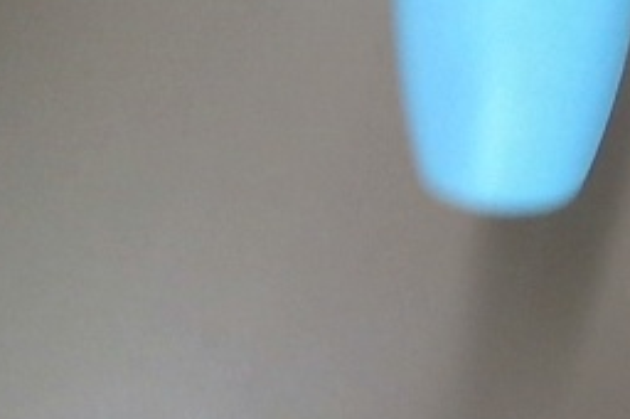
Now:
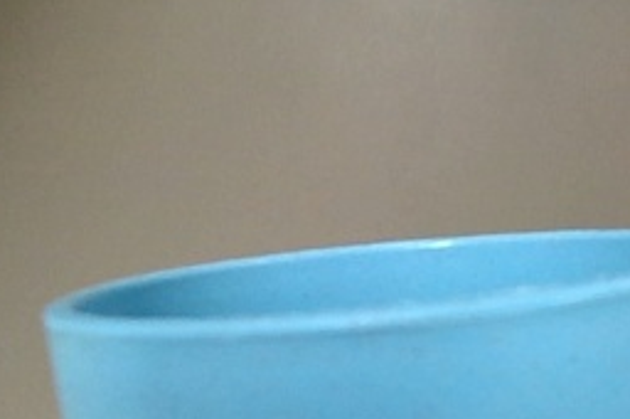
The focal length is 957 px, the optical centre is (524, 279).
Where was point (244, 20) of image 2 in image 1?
out of view
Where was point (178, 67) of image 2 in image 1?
out of view
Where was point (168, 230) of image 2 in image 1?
[145, 136]
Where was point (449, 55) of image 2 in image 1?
hidden
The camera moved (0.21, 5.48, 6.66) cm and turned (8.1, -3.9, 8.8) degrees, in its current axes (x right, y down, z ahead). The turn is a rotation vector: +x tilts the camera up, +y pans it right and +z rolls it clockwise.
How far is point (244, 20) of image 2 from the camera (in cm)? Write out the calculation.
Same point in image 1: out of view, so can't triangulate
Depth ≈ 56.3 cm
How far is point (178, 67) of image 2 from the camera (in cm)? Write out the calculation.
Same point in image 1: out of view, so can't triangulate
Depth ≈ 54.7 cm
